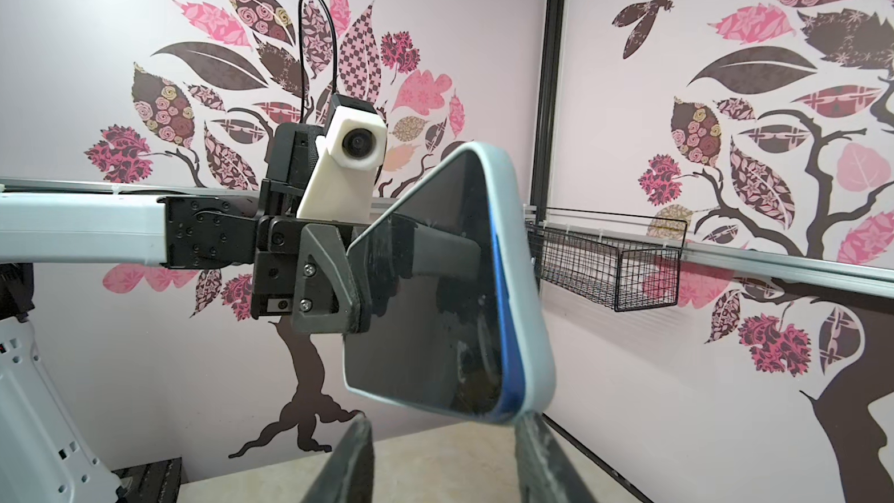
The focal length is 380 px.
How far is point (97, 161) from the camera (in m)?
0.594
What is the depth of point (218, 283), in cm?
68.7
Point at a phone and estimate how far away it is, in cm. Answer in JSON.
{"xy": [450, 349], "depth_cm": 11.5}
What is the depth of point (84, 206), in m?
0.310
